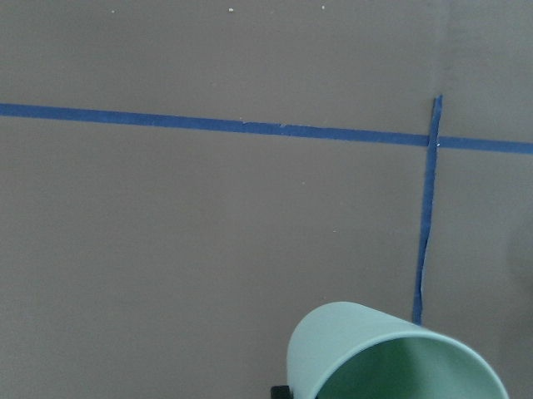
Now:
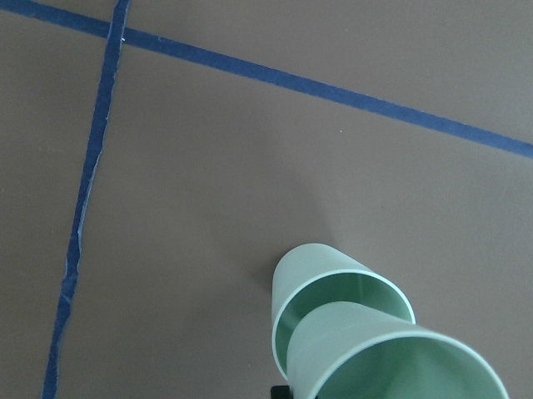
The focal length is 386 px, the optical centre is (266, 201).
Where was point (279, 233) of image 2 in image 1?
out of view
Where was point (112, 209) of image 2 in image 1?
[441, 269]
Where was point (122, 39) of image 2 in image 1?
[438, 144]
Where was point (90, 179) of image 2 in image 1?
[424, 249]
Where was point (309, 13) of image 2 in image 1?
out of view
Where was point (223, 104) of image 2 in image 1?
[510, 177]
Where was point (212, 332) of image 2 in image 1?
[523, 352]
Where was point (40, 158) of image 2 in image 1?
[389, 239]
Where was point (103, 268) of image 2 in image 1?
[439, 315]
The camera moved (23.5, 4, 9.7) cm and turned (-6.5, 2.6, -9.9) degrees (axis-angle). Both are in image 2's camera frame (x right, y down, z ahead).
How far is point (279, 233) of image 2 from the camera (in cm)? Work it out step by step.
Same point in image 1: out of view, so can't triangulate
Depth by eye ≈ 27.5 cm
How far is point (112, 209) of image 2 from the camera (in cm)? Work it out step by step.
Same point in image 1: (441, 269)
Lens distortion: small
With the camera's turn undone = (441, 269) rotated by (6.5, -2.6, 9.9) degrees = (408, 250)
Shift in x = 408 - 112 = 296 px
Pixels from centre = 408 - 266 = 142 px
Depth = (focal length * move right - pixels from centre * move ahead) / shift = (386 * 23.5 - 142 * 9.7) / 296 = (9071 - 1377.4) / 296 = 7693.6 / 296 = 26.0 cm
